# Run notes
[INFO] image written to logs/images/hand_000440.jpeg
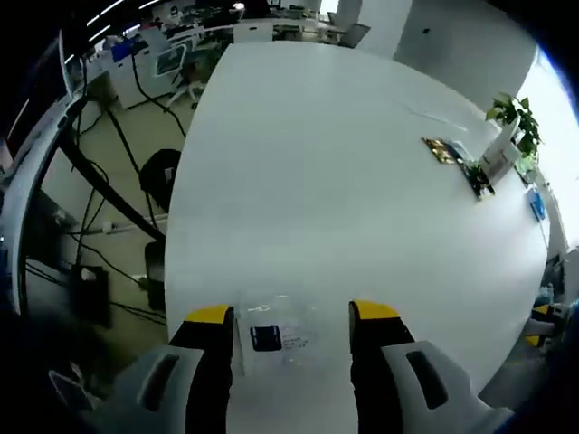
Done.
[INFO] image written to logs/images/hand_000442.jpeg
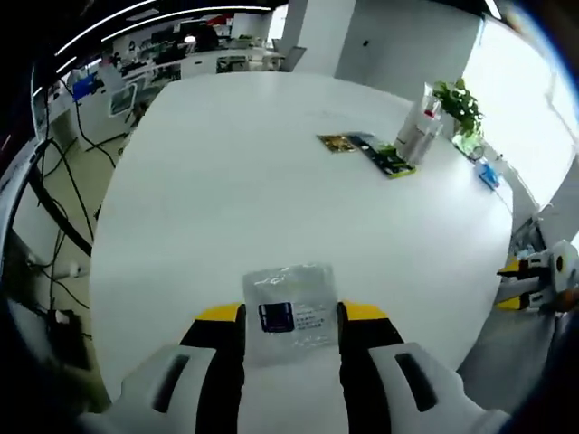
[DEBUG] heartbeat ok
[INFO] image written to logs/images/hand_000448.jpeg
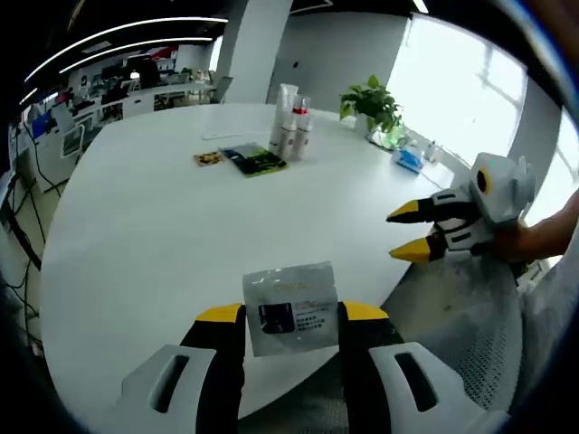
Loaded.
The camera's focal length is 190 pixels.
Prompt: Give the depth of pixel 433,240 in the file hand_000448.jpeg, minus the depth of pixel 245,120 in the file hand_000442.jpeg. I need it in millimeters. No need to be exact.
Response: -187 millimetres

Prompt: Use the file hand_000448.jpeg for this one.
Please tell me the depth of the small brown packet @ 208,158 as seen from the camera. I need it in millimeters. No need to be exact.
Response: 394 millimetres

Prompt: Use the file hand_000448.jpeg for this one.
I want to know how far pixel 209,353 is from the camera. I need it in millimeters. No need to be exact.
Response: 52 millimetres

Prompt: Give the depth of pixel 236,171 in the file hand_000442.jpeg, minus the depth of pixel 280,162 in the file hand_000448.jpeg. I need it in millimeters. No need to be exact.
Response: -177 millimetres

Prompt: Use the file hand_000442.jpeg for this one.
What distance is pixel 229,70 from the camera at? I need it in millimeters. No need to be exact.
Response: 2977 millimetres

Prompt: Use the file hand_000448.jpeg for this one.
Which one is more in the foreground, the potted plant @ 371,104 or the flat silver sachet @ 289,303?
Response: the flat silver sachet

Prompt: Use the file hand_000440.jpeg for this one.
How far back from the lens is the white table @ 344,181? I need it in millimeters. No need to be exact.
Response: 205 millimetres

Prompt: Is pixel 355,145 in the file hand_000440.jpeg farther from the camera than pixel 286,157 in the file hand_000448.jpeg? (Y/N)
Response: N

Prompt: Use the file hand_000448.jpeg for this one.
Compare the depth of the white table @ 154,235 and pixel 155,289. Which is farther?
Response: the white table @ 154,235

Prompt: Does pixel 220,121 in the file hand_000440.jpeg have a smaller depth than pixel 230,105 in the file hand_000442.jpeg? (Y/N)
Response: Y

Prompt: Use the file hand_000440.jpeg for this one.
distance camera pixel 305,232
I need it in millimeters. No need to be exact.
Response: 173 millimetres

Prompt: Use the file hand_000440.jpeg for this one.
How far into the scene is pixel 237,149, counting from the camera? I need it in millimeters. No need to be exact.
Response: 214 millimetres

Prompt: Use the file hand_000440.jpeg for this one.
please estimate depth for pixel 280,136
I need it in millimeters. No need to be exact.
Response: 230 millimetres

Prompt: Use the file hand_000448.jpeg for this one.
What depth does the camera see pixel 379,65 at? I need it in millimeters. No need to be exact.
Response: 1741 millimetres

